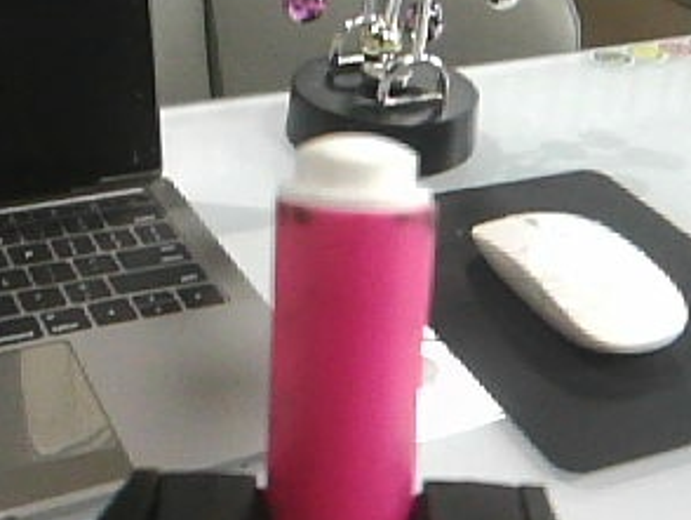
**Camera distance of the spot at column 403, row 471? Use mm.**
Depth: 106 millimetres.

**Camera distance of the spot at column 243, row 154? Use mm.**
Depth: 621 millimetres.

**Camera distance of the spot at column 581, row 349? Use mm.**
Depth: 485 millimetres.

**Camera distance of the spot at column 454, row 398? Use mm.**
Depth: 453 millimetres.

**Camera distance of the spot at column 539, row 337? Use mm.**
Depth: 490 millimetres.

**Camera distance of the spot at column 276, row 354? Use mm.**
Depth: 104 millimetres.

